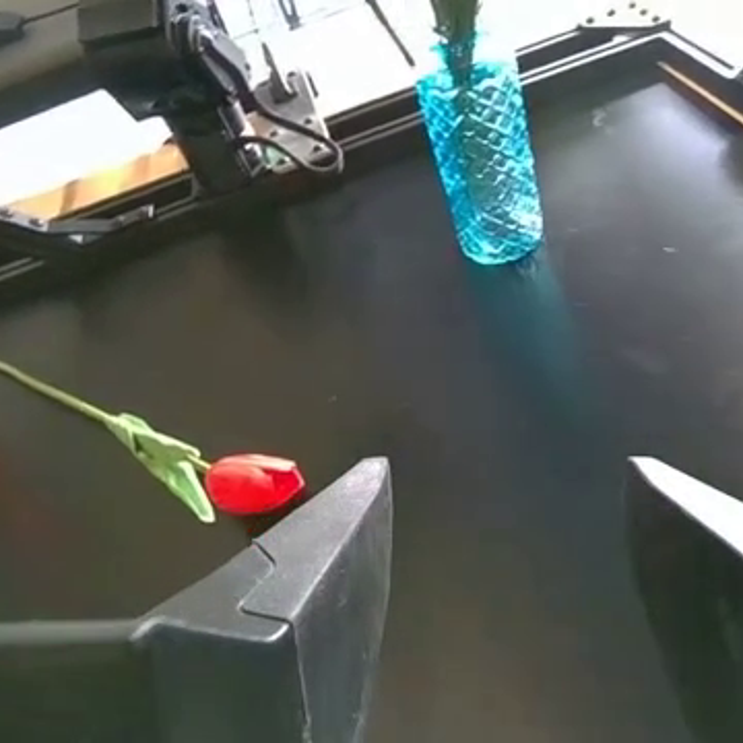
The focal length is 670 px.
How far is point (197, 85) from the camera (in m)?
0.456
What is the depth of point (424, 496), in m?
0.318
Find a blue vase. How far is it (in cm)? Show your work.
Location: (471, 93)
Endpoints: (460, 53), (510, 260)
Size in the image = sqrt((510 - 460)^2 + (260 - 53)^2) = 213 px
Real size: about 12.2 cm
Depth = focal length * real size / size in the image = 670 * 12.2 / 213 = 38.4 cm
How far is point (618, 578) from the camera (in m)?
0.271
